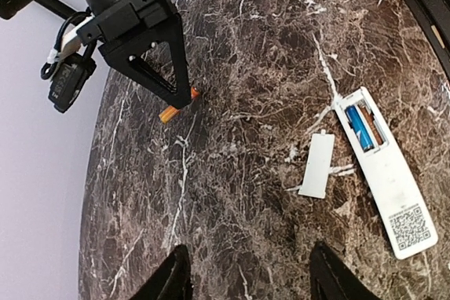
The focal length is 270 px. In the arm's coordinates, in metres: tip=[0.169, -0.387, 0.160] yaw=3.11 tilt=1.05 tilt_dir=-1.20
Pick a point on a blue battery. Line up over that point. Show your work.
Blue battery: at (351, 111)
Where the gripper would land: (351, 245)
Gap right in the image ≈ 0.021 m
Gap up in the image ≈ 0.113 m
Image right, in the arm's axes = (cos(yaw), sin(yaw)) = (cos(3.11), sin(3.11)) = (-1.000, 0.032)
Image up, in the arm's axes = (-sin(yaw), cos(yaw)) = (-0.032, -1.000)
Move = gap right × image right + gap up × image up = 0.021 × (-1.000, 0.032) + 0.113 × (-0.032, -1.000) = (-0.025, -0.112) m
New position = tip + move = (0.169, -0.387) + (-0.025, -0.112) = (0.144, -0.499) m
Length of the move = √((-0.025)² + (-0.112)²) = 0.115 m
Already lined up (within 0.02 m)? 0.115 ≥ 0.02, so no
